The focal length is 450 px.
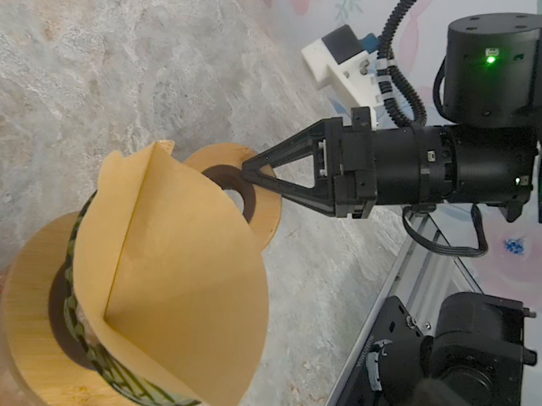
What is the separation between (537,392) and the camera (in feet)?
1.37

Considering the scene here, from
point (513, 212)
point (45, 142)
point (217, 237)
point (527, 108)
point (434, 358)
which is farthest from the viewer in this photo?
point (434, 358)

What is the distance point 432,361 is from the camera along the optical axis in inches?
17.87

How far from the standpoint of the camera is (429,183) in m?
0.35

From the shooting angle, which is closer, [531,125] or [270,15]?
[531,125]

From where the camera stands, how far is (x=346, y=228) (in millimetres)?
600

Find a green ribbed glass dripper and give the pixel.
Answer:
[82, 335]

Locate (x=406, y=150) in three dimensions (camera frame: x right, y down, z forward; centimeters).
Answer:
(9.7, -3.9, 34.7)

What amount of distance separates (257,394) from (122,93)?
28.7cm

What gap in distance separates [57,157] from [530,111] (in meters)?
0.34

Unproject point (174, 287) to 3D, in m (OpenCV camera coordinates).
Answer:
(-0.048, 0.037, 0.216)

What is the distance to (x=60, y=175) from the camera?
342 millimetres

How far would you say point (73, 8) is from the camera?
40.8 cm

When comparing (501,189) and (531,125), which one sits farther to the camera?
(501,189)

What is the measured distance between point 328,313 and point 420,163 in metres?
0.23

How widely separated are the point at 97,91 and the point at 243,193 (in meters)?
0.17

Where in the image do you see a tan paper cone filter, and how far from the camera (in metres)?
(175,264), 0.214 metres

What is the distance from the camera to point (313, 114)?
64.7 cm

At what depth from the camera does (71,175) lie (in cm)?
35.0
